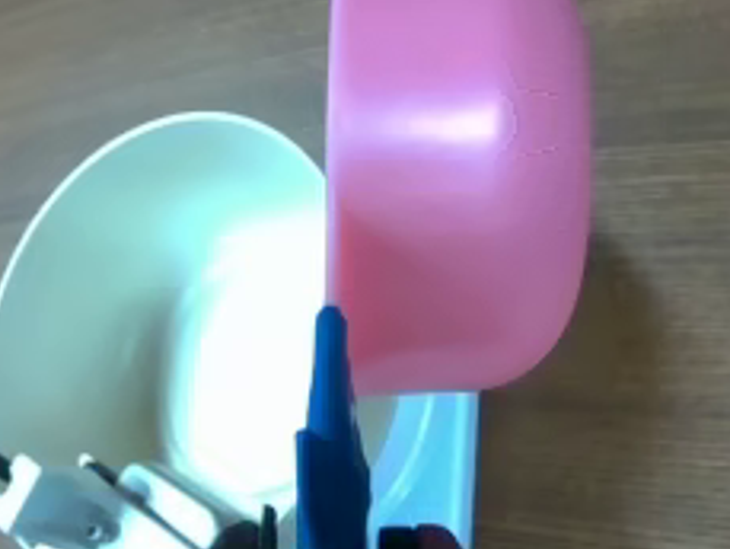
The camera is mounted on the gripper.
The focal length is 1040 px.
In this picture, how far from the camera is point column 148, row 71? Roughly 54.0 cm.
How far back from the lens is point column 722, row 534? Roughly 34.7 cm.
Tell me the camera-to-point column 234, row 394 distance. Roughly 41.3 cm.
